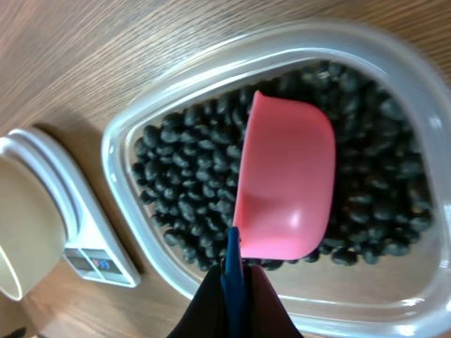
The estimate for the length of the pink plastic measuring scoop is 7 cm.
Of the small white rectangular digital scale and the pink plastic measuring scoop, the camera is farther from the small white rectangular digital scale.
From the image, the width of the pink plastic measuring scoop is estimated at 4 cm.
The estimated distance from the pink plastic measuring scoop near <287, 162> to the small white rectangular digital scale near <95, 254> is 33 cm.
